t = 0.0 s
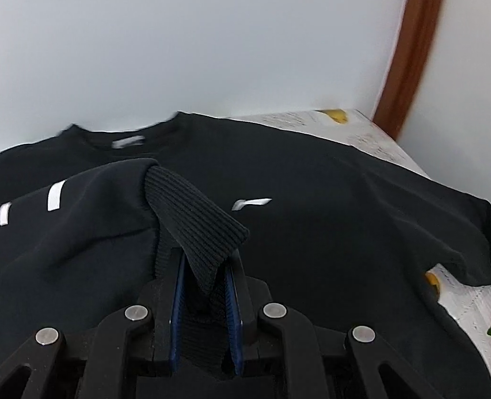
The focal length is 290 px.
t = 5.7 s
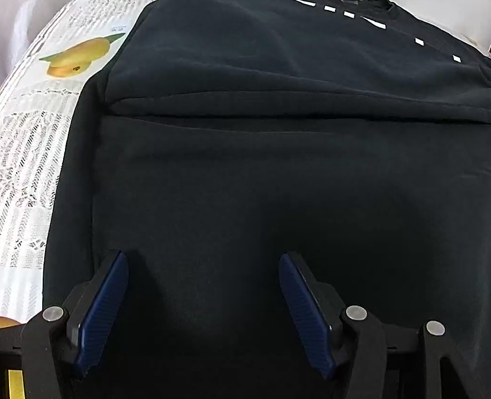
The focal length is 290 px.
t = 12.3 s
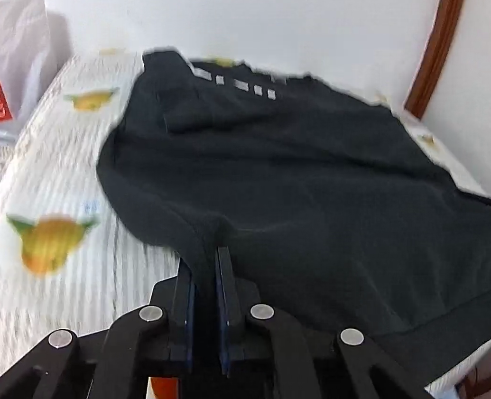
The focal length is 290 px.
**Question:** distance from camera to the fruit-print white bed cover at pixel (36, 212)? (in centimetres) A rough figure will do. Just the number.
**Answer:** 21

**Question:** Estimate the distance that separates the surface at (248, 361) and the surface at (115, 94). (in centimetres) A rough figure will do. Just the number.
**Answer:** 41

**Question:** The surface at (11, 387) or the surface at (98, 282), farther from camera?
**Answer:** surface at (98, 282)

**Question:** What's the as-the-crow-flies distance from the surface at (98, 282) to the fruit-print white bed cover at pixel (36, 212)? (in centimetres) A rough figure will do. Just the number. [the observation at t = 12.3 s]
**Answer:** 9

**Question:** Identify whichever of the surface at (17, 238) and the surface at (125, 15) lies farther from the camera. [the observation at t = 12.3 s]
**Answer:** surface at (125, 15)

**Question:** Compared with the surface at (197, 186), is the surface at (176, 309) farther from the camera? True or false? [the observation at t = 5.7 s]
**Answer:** false

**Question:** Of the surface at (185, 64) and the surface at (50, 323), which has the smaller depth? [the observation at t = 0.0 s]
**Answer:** surface at (50, 323)

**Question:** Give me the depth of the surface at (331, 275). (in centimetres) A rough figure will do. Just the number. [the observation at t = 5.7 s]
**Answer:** 12

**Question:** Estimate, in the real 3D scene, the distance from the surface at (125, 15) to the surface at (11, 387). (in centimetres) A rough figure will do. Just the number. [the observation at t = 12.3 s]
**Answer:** 64

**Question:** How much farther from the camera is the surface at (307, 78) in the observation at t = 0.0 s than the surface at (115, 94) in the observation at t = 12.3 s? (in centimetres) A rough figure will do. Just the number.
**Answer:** 11

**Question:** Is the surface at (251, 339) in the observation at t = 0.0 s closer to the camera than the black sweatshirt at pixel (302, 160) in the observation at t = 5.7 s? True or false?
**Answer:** true

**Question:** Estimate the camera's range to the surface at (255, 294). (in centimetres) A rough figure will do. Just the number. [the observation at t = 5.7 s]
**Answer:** 11

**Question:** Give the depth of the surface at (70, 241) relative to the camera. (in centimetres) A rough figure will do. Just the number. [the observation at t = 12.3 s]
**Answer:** 20

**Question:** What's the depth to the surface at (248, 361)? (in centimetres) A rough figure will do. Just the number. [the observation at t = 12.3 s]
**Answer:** 7

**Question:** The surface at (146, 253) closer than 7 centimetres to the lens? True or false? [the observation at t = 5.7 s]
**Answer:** false

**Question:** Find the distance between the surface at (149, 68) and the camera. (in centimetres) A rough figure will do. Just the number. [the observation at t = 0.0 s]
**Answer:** 36

